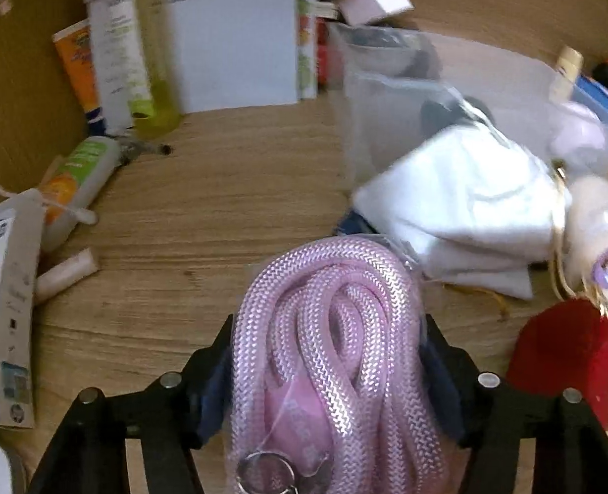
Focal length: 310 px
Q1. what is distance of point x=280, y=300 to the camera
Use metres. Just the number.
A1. 0.103

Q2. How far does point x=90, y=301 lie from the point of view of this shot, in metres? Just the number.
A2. 0.141

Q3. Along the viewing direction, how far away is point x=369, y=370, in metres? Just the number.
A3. 0.093

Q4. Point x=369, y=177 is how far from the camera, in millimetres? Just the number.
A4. 176

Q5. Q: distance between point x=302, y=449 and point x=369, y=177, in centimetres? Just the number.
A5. 14.8

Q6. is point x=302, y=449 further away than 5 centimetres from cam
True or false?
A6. true

